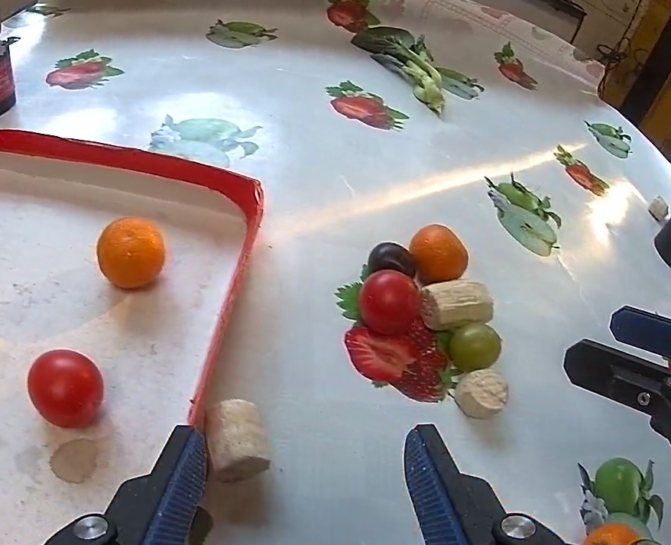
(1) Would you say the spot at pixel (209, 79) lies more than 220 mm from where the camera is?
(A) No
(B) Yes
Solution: B
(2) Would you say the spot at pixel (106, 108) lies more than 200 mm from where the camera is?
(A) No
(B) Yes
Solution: B
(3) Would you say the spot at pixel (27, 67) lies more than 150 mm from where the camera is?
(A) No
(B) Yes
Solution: B
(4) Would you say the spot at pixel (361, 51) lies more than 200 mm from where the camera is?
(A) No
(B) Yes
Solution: B
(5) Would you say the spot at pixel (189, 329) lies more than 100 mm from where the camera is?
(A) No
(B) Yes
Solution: B
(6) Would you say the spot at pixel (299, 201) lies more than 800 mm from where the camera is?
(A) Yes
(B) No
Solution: B
